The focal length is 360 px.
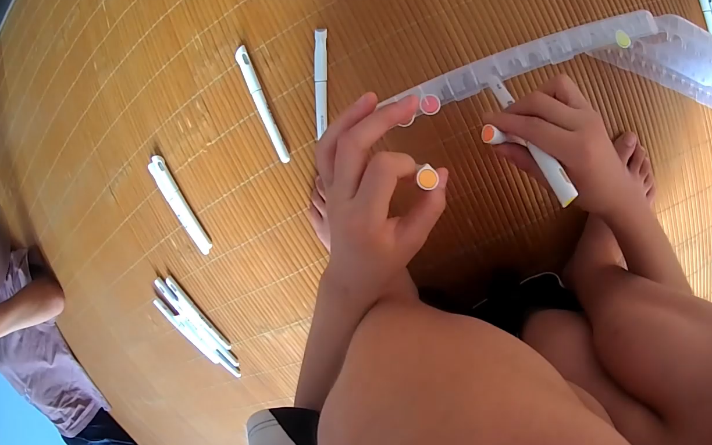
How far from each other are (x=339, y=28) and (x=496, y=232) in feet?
0.874

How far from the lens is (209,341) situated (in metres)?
0.486

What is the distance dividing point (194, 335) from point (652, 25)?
62.5cm

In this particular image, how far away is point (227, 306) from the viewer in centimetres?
45.6

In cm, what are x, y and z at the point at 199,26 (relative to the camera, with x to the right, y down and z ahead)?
(-18.6, -21.1, 32.6)

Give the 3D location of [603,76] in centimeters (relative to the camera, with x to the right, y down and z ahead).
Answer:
(24.4, -15.3, 27.4)

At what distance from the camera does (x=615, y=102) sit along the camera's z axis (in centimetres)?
28.0

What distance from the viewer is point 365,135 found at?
173 mm

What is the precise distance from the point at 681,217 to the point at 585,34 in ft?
1.042

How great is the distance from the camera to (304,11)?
309 millimetres

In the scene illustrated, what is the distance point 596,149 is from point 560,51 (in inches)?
2.50

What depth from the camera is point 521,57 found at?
0.163 metres

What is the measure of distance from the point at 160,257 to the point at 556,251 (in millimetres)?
521

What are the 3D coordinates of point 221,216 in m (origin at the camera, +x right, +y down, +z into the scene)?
(-0.161, -0.007, 0.403)

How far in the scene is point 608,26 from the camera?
0.143 m

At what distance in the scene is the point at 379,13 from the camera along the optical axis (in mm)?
299

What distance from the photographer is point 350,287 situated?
22.4 centimetres
